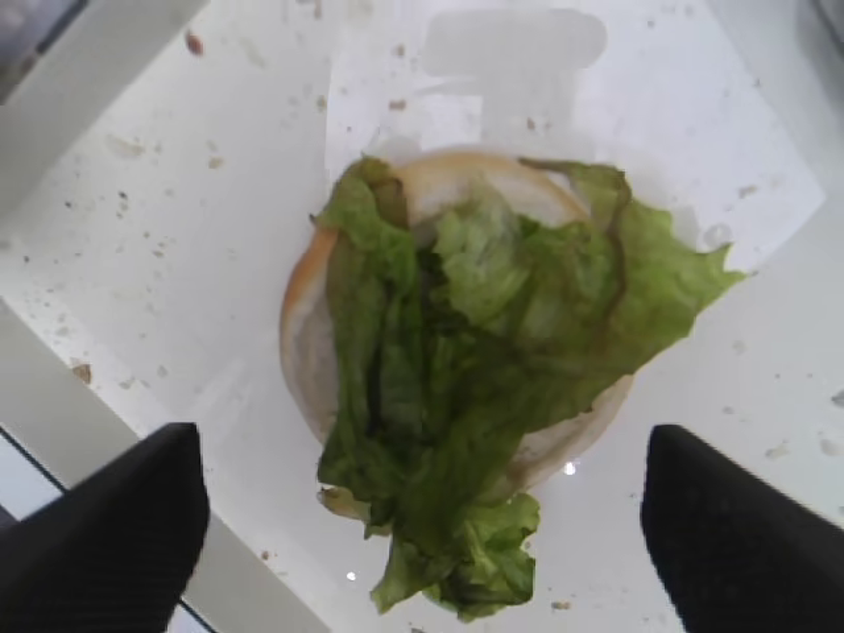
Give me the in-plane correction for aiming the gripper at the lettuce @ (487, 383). right: 1.4 centimetres, then up: 0.5 centimetres
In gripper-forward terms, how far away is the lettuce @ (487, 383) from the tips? 2.5 centimetres
